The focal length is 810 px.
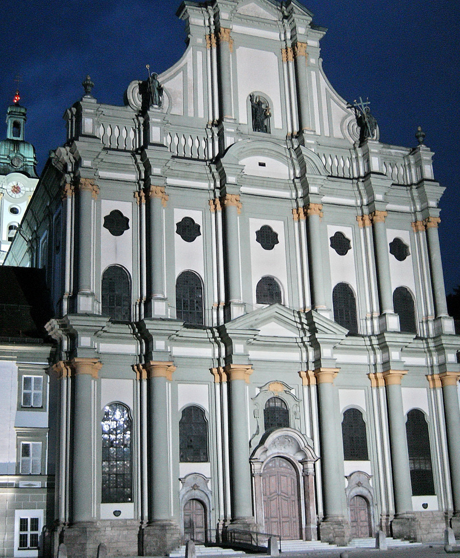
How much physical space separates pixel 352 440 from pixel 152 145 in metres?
15.0

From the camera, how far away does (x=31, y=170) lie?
76034 mm

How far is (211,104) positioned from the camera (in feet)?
118

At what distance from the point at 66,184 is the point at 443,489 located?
20.5 m

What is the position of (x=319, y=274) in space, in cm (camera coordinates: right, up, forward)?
(384, 21, 3469)

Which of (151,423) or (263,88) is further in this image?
(263,88)

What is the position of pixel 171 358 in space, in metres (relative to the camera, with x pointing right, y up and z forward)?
(-2.29, -3.14, 31.59)

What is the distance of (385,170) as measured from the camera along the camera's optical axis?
38.1 m

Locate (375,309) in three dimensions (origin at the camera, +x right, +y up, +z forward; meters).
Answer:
(6.48, -1.35, 35.92)

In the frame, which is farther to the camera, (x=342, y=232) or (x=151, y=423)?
(x=342, y=232)

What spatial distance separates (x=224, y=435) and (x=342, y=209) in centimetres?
1192

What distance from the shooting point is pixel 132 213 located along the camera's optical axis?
3335cm

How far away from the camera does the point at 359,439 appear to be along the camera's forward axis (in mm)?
34219

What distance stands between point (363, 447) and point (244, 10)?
20641 millimetres

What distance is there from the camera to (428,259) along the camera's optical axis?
3753 cm

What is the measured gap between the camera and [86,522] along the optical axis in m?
28.4

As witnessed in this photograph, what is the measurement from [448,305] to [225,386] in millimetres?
31980

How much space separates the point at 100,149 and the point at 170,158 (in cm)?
299

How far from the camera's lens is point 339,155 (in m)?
37.7

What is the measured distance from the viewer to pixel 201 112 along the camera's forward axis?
1416 inches
